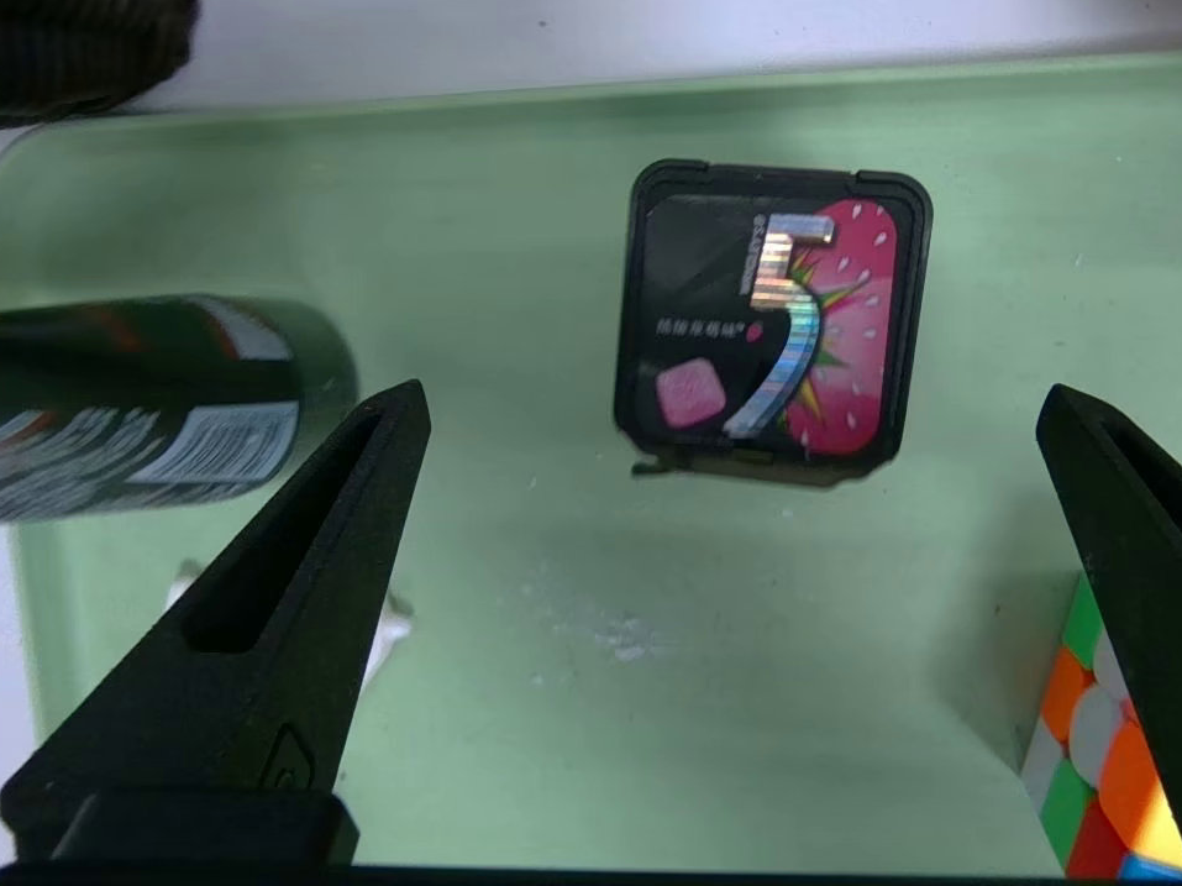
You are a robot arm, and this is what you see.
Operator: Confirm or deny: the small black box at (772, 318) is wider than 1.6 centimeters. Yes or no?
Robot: yes
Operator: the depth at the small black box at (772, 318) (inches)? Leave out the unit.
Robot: 4.4
